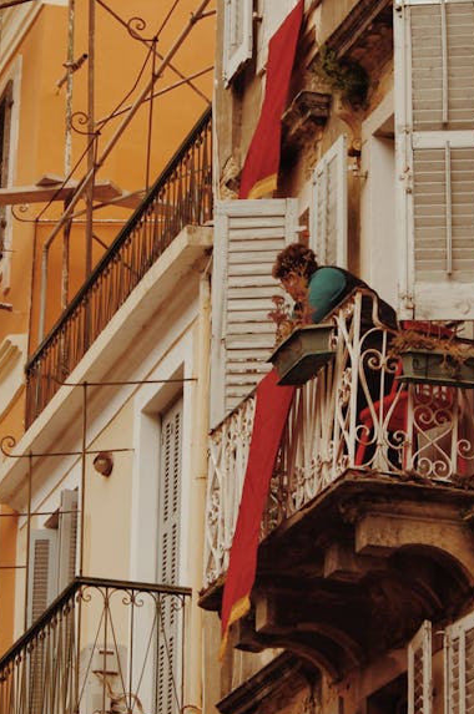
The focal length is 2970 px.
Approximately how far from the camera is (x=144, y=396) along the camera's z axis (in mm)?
22108

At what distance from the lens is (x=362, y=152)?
59.1ft

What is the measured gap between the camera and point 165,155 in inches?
1069

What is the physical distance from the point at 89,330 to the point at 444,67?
319 inches

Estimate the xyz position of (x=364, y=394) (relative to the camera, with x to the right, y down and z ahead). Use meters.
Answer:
(0.66, 0.19, 15.41)

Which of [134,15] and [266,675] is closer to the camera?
[266,675]

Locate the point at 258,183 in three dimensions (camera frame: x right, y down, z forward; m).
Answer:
(0.14, -1.14, 19.47)

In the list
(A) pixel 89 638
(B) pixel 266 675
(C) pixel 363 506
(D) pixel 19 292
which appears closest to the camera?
(C) pixel 363 506

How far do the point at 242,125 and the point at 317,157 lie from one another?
6.87ft

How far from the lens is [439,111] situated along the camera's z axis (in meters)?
15.8

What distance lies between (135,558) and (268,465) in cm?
544

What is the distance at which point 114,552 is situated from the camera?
886 inches

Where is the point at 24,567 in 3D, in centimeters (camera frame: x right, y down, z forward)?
(-181, 179, 2534)

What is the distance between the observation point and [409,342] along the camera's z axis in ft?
49.9

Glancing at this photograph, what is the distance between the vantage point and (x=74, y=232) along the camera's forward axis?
27.0 meters

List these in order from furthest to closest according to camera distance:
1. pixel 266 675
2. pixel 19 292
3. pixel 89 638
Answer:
pixel 19 292 > pixel 89 638 > pixel 266 675

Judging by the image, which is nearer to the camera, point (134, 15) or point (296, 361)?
point (296, 361)

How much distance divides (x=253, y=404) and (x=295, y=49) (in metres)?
3.14

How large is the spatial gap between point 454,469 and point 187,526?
6.01 m

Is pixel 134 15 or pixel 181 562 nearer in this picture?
pixel 181 562

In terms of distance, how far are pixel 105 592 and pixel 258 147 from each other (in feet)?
11.2

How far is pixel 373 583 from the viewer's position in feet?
52.7

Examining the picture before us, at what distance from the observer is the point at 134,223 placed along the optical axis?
2263 centimetres
